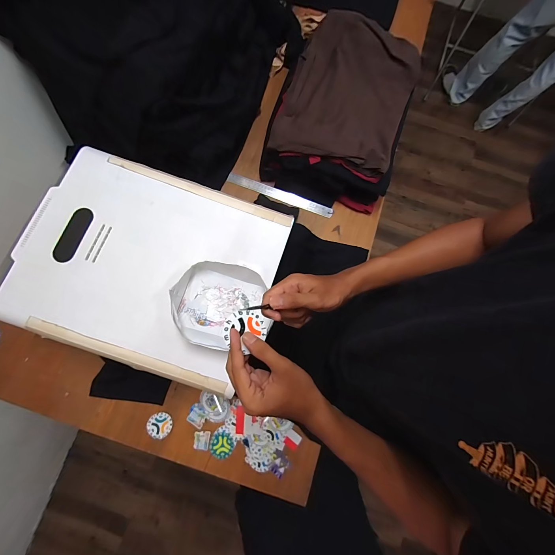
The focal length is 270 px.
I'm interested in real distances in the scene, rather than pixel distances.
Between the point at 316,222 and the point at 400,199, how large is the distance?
1151 mm

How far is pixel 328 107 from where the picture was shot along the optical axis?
73.4 cm

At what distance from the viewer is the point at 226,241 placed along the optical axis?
56.4 centimetres

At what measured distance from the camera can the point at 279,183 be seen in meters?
0.787

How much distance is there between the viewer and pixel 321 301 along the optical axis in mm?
362

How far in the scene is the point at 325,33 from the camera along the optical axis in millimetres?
775

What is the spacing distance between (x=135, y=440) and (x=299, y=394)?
528 mm

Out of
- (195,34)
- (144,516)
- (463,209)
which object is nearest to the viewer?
(195,34)

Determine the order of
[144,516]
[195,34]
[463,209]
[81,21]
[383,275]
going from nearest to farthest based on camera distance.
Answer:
[383,275] → [81,21] → [195,34] → [144,516] → [463,209]

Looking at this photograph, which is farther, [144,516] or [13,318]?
[144,516]

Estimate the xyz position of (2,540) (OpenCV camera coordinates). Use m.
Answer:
(-1.228, 1.177, 1.203)

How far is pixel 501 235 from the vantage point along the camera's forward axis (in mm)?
357

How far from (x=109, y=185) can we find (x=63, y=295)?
0.811ft

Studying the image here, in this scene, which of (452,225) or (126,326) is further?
(126,326)

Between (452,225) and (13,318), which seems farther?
(13,318)

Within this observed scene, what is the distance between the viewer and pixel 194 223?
572 millimetres

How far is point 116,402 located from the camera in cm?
65.0

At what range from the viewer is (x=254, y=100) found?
2.550 feet

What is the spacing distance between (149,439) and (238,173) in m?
0.730

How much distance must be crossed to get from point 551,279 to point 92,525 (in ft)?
6.296

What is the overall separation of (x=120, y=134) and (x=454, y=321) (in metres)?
0.737

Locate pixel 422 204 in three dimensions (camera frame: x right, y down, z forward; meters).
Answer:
(0.902, -0.453, 1.673)

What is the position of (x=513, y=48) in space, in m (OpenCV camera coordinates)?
(1.301, -1.264, 1.484)
